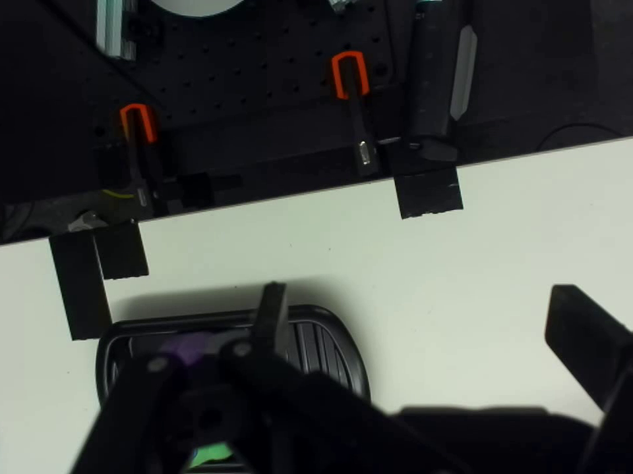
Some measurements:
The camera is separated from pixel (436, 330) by 418 millimetres.
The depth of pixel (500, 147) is 415 millimetres.
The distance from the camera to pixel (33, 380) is 514 millimetres.
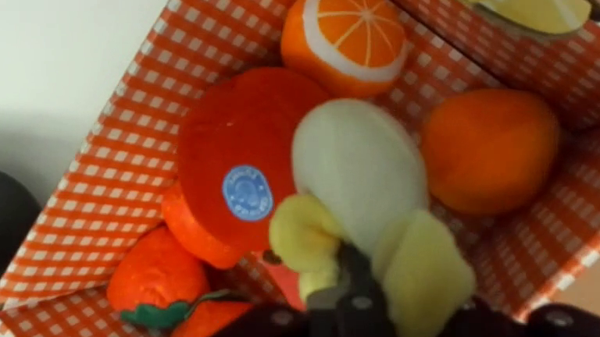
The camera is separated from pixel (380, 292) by 134 millimetres.
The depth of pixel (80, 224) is 276 millimetres.
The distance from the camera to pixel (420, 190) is 158 millimetres.
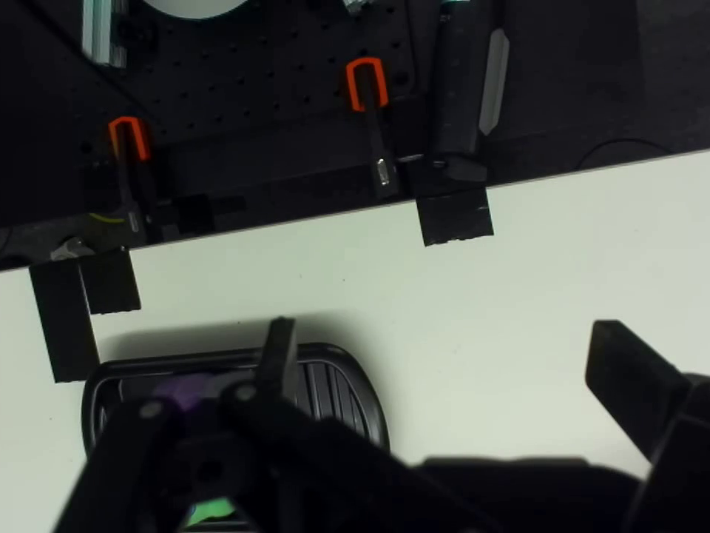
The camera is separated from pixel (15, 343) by 483 millimetres.
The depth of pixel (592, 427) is 415 millimetres.
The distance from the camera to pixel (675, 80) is 1107 millimetres.
